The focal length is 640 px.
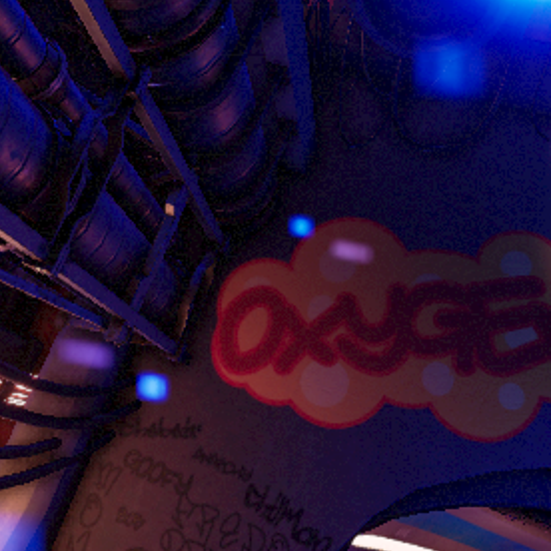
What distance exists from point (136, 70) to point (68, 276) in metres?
2.37

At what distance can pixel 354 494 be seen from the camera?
1102cm

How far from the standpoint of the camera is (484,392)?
11.3 m

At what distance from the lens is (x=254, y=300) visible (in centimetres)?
1230

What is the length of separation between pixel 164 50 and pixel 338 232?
6096 mm

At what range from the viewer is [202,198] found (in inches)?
396

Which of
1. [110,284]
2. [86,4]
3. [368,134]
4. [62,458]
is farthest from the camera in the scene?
[368,134]

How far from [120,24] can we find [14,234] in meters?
2.60

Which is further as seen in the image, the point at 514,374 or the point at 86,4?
the point at 514,374

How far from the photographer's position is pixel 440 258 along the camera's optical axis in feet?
39.9

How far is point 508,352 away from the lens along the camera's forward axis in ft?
37.7

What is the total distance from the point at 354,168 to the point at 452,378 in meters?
4.48

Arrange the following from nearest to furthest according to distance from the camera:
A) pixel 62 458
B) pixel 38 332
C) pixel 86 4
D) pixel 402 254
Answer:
pixel 86 4 → pixel 62 458 → pixel 402 254 → pixel 38 332

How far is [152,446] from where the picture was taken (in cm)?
1164

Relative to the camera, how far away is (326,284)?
12.2 m

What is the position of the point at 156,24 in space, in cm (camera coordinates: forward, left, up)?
(682, 129, 265)

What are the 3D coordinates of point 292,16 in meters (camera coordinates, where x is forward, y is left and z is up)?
(9.00, -0.20, 3.56)

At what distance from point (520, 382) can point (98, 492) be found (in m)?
7.79

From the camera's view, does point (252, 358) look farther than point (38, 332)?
No

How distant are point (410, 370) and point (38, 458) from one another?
6548 millimetres

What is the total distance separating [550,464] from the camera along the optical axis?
10.8 m

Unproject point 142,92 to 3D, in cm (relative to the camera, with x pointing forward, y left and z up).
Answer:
(707, 149, 201)

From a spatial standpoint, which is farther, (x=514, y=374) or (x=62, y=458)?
(x=514, y=374)
